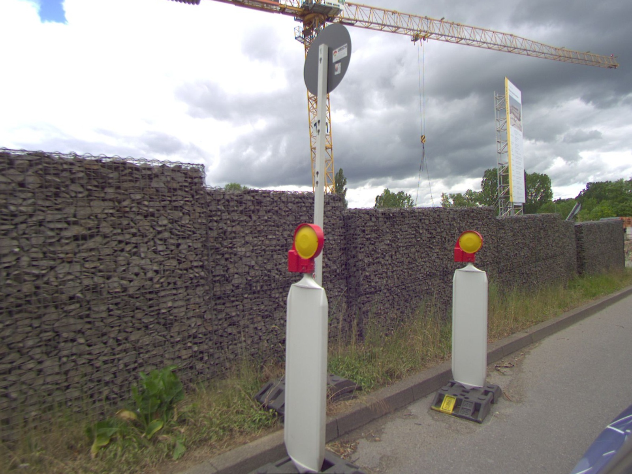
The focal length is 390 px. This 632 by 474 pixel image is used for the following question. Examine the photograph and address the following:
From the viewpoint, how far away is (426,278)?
5770mm

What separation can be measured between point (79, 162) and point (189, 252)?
3.45ft

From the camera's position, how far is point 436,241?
237 inches

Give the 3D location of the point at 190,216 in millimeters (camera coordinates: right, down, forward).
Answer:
(-1077, -168, 3344)

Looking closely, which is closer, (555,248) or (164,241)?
(164,241)

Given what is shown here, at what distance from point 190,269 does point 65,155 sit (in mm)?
1249

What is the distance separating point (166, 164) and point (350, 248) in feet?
8.30

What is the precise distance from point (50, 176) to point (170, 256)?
101 cm

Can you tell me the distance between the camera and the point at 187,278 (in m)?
3.31

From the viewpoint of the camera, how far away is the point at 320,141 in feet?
11.1

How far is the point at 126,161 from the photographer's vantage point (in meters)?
3.25

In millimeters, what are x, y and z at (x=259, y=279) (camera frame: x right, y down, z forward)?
(-585, 417, 4031)

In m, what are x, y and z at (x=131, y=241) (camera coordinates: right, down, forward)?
(-1.45, 0.04, 3.04)

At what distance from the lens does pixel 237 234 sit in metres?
3.88

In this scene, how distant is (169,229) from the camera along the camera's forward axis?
3.23 m

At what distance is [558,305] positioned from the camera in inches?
300

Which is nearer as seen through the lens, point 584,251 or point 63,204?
point 63,204

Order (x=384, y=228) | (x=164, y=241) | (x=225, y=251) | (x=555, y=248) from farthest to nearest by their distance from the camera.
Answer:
(x=555, y=248) > (x=384, y=228) > (x=225, y=251) > (x=164, y=241)

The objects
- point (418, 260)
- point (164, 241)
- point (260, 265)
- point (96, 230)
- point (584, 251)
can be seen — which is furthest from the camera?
point (584, 251)

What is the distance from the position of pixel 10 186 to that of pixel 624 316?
9394 mm

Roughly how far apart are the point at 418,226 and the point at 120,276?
412 cm

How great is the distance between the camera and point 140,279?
3.02 m

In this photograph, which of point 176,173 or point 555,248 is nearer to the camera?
point 176,173
